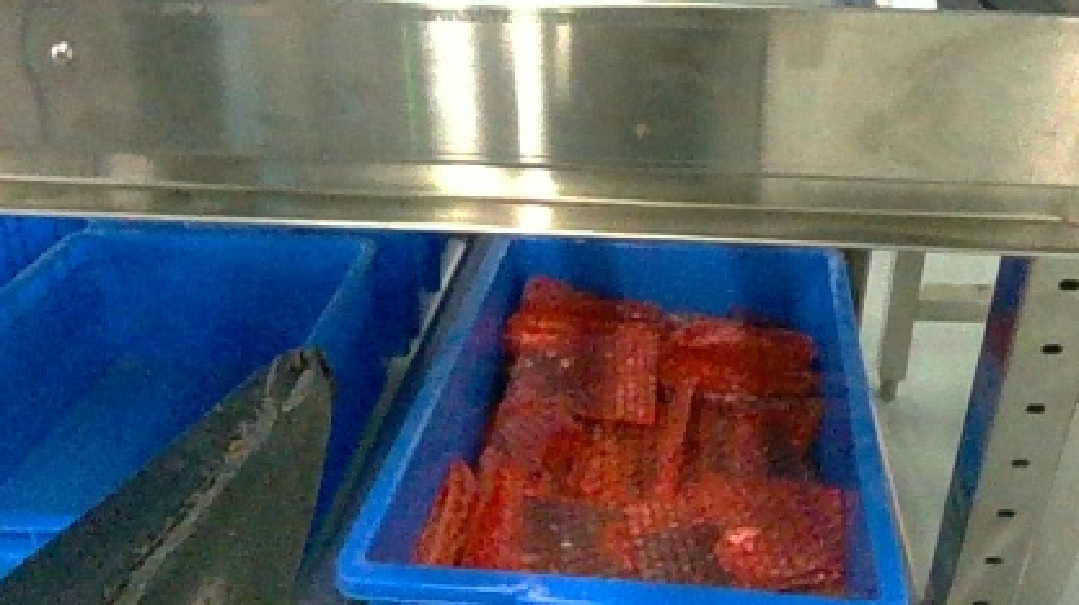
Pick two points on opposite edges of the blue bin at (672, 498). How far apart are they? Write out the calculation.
True size ~ 34.9 cm
Opposite edges: (372, 493), (892, 502)
Size in pixels = sqrt((892 - 372)**2 + (502 - 493)**2) = 520 px
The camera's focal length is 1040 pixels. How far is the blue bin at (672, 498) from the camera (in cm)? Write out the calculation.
Depth = focal length * true size / size in pixels = 1040 * 34.9 / 520 = 69.8 cm
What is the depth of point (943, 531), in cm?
76.4
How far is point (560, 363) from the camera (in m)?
0.959
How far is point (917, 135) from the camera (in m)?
0.397
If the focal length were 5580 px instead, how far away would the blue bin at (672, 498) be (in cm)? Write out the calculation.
Depth = focal length * true size / size in pixels = 5580 * 34.9 / 520 = 374.5 cm
